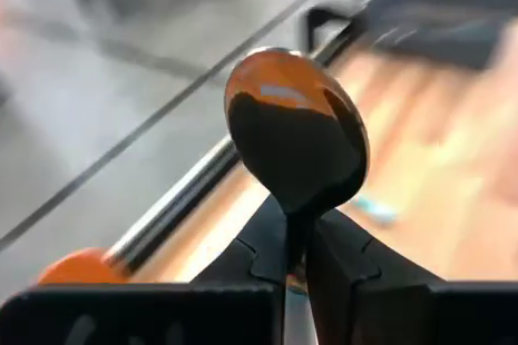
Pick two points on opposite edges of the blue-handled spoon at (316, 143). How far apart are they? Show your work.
Physical span ~ 2.9 cm
Opposite edges: (249, 172), (362, 124)
Span in the image = sqrt((362 - 249)**2 + (172 - 124)**2) = 123 px
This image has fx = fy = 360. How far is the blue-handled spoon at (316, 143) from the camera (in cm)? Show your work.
Distance = focal length * physical span / span in the image = 360 * 2.9 / 123 = 8.5 cm
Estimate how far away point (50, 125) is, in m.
2.251
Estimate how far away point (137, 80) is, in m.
2.464
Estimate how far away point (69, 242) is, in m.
1.556
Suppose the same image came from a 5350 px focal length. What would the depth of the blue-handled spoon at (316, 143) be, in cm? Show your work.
Distance = focal length * physical span / span in the image = 5350 * 2.9 / 123 = 126.1 cm
